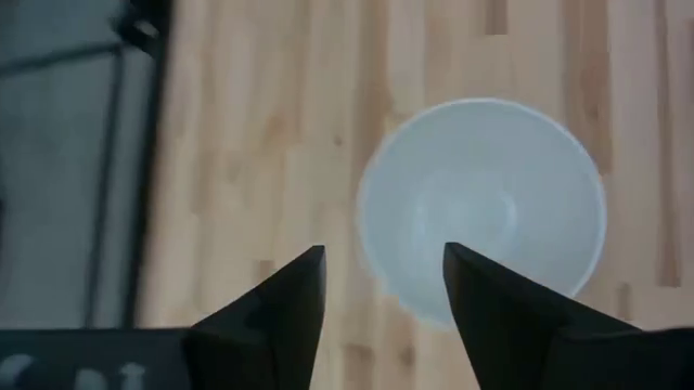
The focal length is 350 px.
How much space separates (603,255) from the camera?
12.31 inches

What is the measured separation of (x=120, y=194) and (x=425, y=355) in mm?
1867

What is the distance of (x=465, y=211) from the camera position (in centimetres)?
35.7

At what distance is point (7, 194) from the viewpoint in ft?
6.940

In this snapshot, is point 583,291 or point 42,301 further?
point 42,301

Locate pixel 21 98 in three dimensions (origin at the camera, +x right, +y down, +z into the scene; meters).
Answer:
(-2.075, -0.635, 2.193)

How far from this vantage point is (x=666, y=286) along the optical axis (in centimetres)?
29.4

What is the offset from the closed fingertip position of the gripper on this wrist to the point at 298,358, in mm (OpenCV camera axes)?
(-21, 15, -35)

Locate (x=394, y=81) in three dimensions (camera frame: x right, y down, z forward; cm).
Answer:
(5.1, -13.5, 40.4)

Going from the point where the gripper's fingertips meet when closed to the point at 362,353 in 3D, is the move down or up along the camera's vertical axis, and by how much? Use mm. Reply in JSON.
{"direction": "down", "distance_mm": 149}

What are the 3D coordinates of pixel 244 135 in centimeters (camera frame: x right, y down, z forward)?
(-14.2, -8.4, 47.0)

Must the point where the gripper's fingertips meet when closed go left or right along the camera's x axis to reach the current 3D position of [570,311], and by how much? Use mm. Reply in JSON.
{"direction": "right", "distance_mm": 30}

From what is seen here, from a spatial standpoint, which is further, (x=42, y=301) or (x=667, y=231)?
(x=42, y=301)

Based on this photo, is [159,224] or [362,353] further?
[159,224]

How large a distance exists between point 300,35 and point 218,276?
1.097 feet

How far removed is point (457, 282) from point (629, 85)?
348 mm

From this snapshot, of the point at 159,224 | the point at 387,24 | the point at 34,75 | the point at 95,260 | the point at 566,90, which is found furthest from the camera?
the point at 34,75

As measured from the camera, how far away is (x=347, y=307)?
1.282ft

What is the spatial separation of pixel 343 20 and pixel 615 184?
35.0 cm

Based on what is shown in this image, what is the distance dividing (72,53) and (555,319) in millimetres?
2783

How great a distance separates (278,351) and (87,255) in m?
2.199

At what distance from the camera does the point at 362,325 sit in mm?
382

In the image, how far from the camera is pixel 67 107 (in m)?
2.017

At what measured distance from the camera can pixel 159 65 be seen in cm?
54.2

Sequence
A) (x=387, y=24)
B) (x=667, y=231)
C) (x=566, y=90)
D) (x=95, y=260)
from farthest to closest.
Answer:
(x=95, y=260), (x=387, y=24), (x=566, y=90), (x=667, y=231)

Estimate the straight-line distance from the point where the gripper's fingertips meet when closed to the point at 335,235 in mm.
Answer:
299

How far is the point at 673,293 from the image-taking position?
29.2 centimetres
